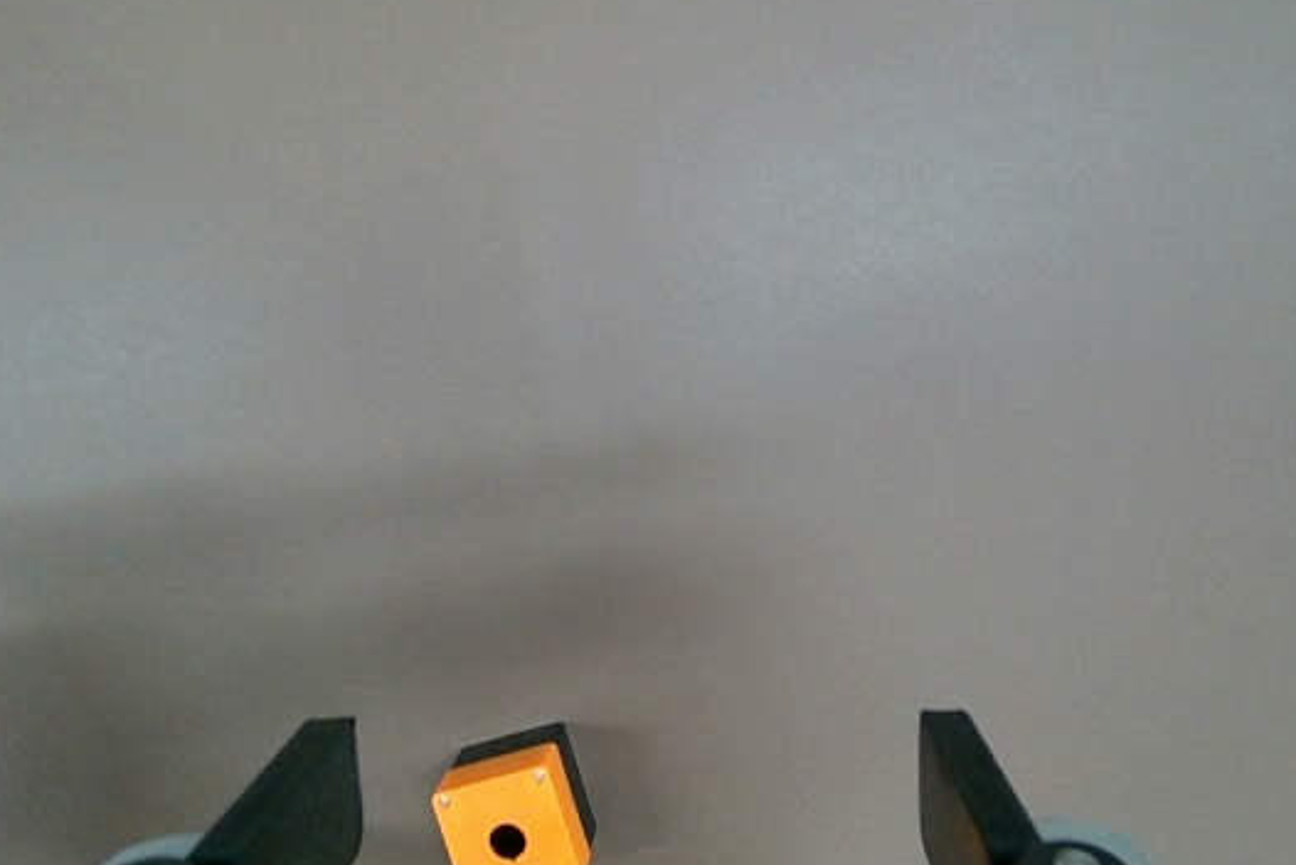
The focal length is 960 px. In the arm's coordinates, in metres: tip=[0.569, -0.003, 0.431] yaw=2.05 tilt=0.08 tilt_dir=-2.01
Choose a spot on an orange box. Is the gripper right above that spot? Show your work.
Orange box: pixel (513, 819)
Going straight down, the gripper lands at: (712, 442)
Gap right in the picture: about -0.116 m
Gap up in the picture: about -0.211 m
Picture right, in the arm's axes = (cos(yaw), sin(yaw)) = (cos(2.05), sin(2.05)) = (-0.461, 0.887)
Picture up, in the arm's axes = (-sin(yaw), cos(yaw)) = (-0.887, -0.461)
Move = gap right * picture right + gap up * picture up = -0.116 * (-0.461, 0.887) + (-0.211) * (-0.887, -0.461) = (0.241, -0.006) m
New position = tip + move = (0.569, -0.003) + (0.241, -0.006) = (0.810, -0.009) m
Length of the move = sqrt(0.241^2 + (-0.006)^2) = 0.241 m
Lined up (within 0.02 m)? 0.241 >= 0.02, so no
